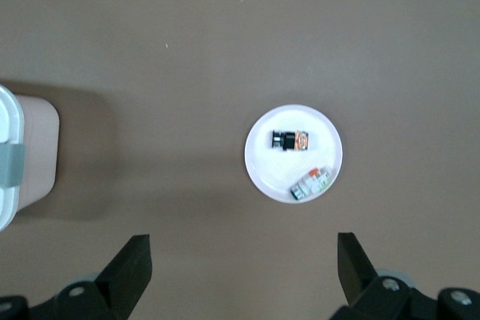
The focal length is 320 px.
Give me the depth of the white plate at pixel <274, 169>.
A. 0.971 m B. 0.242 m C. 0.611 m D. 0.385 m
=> C
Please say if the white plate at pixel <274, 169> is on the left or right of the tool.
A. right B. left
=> A
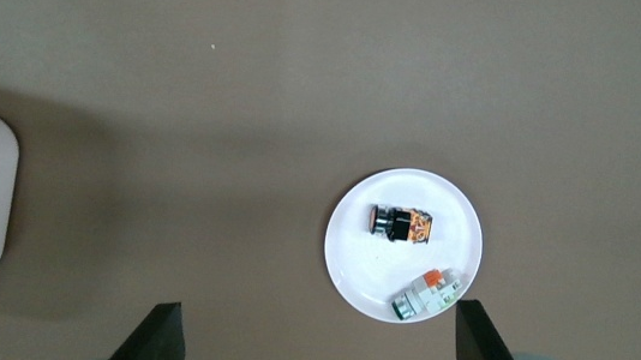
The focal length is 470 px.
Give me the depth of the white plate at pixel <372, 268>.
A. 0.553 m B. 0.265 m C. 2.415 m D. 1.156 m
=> A
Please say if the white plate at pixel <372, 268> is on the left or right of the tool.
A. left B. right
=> B
